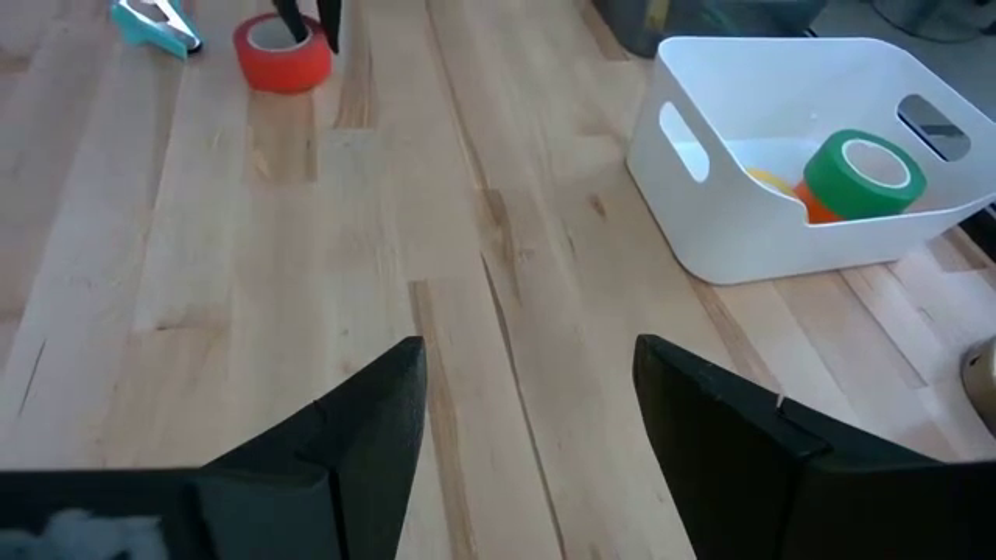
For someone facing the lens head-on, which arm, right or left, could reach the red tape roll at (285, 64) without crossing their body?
Right.
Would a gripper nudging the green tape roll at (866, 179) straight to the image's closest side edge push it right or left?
Right.
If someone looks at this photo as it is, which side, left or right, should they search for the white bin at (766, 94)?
Right.
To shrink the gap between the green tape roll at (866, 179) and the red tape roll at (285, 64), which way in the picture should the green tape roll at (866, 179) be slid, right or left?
Left.
